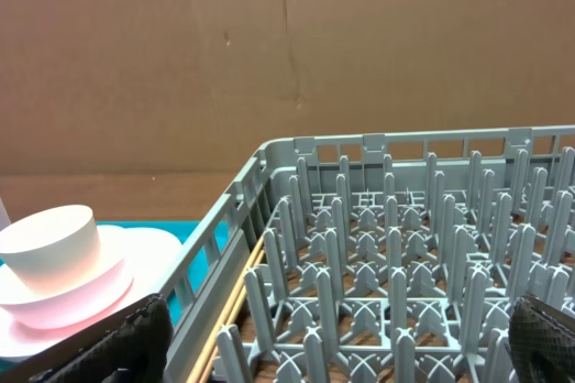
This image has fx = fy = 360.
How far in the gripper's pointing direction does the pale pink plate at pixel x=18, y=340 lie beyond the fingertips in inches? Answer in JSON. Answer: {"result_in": 5.5}
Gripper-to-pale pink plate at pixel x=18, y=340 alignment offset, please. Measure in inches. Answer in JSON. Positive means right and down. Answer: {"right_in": -10.6, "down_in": 6.7}
